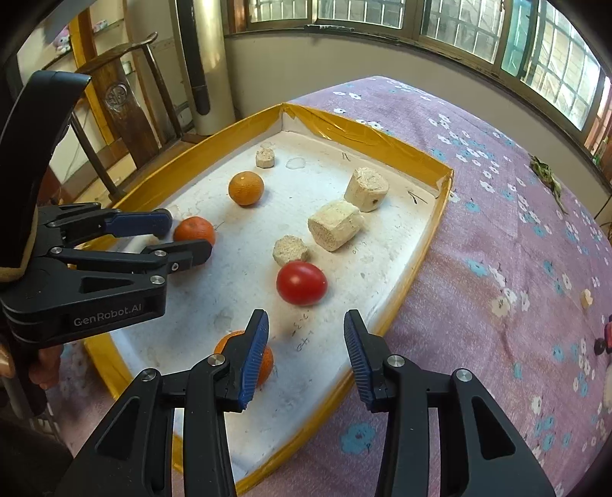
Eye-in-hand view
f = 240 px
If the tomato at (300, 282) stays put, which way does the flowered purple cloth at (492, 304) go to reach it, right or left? Left.
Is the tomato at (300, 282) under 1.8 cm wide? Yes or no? No.
